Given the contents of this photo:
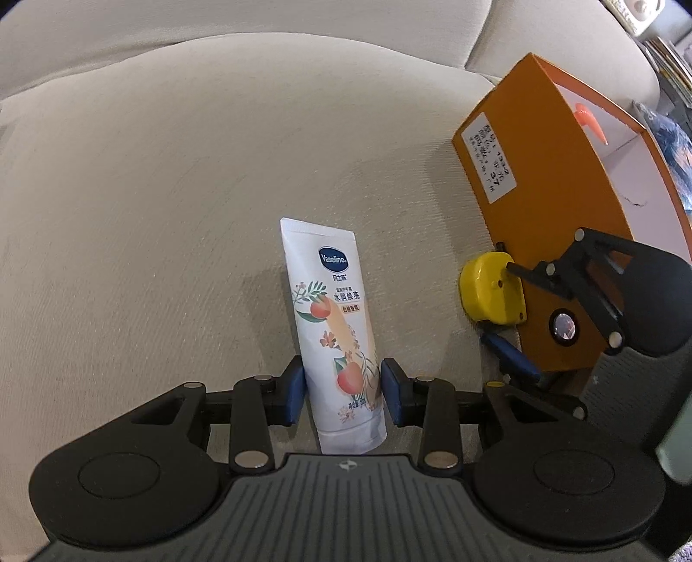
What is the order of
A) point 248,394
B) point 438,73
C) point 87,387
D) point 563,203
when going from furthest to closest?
point 438,73, point 563,203, point 87,387, point 248,394

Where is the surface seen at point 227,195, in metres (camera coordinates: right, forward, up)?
(-0.076, 0.180, 0.057)

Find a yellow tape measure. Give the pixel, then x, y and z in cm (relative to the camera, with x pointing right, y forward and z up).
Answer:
(491, 286), at (9.2, 20.1, 0.1)

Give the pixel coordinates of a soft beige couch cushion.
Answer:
(172, 216)

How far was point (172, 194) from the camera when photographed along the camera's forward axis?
0.553ft

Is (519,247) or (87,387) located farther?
(519,247)

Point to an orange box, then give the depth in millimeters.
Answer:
[541, 208], 186 millimeters

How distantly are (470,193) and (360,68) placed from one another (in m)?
0.168

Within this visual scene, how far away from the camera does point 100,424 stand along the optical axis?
11.9 cm

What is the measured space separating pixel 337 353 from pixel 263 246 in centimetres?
8.4

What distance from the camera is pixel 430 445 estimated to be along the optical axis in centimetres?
6.4

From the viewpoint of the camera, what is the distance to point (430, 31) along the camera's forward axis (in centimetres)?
32.6

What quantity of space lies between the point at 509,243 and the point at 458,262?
0.152 ft

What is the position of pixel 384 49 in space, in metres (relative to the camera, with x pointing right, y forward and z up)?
(0.039, 0.313, 0.294)

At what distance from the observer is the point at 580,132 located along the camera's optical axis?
0.465 ft

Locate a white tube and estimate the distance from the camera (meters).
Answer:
(337, 329), 0.131 meters

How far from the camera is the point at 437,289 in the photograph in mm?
206

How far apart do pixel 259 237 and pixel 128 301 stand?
0.277 feet

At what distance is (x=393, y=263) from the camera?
7.90 inches

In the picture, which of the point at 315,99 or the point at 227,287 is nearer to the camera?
the point at 227,287

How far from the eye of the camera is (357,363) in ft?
0.429
